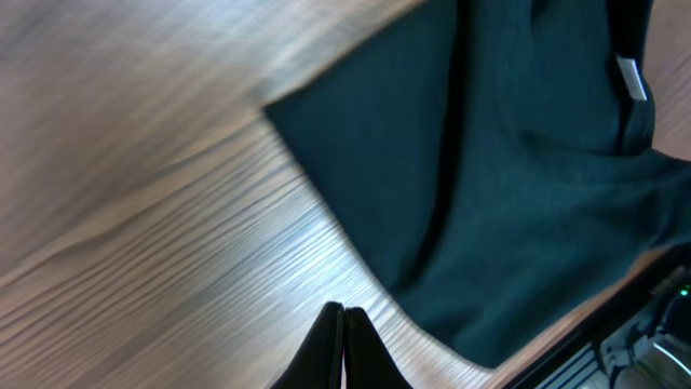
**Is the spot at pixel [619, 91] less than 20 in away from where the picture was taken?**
yes

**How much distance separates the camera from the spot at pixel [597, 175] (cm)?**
26.9 cm

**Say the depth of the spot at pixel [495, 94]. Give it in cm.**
22.5 cm

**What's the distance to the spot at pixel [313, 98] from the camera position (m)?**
0.197 m

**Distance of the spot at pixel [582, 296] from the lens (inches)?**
11.7 in

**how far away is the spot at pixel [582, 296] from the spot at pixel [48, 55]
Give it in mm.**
394 mm

